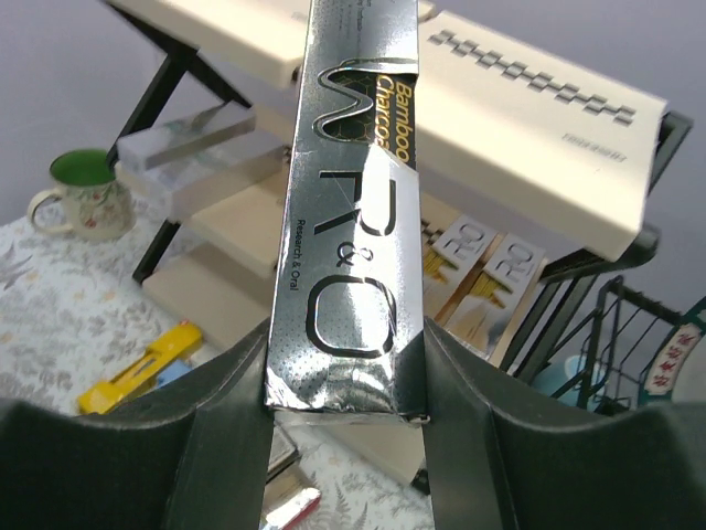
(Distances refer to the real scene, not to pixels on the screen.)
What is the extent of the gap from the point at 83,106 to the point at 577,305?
2.681 ft

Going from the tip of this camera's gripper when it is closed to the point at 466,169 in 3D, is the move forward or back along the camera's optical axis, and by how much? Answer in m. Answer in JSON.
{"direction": "forward", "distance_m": 0.111}

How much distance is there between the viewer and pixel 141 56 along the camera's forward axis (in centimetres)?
78.2

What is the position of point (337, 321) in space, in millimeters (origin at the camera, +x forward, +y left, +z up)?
(124, 5, -15)

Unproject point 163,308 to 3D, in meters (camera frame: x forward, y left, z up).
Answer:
(0.642, 0.282, -0.058)

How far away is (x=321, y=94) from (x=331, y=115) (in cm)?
1.1

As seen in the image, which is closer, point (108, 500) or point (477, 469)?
point (108, 500)

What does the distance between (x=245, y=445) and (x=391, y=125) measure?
0.387 ft

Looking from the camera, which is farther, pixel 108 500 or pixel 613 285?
pixel 613 285

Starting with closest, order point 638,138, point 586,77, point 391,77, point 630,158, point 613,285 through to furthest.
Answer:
point 391,77 < point 630,158 < point 638,138 < point 586,77 < point 613,285

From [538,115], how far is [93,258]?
66.3 cm

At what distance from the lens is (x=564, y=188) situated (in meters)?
0.25

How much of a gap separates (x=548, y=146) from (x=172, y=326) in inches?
21.41

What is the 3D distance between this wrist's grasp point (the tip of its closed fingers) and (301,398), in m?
0.04

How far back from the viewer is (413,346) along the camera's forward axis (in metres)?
0.12

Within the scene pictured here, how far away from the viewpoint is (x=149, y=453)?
5.1 centimetres

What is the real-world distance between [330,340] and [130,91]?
86.6 cm

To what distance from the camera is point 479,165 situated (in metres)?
0.25

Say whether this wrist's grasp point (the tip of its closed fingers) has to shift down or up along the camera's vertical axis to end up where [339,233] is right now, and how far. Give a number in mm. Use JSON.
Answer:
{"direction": "up", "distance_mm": 31}

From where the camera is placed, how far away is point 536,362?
1.229 feet

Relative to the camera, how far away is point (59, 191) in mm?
631

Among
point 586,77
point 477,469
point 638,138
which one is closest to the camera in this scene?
point 477,469

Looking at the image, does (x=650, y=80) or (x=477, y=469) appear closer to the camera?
(x=477, y=469)

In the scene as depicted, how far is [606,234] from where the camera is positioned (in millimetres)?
235

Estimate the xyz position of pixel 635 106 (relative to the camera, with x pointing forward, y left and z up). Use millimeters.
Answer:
(365, -240, 139)

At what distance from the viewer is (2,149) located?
26.38 inches

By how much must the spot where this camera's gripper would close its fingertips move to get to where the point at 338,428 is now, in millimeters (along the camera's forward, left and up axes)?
(397, 18, -182)
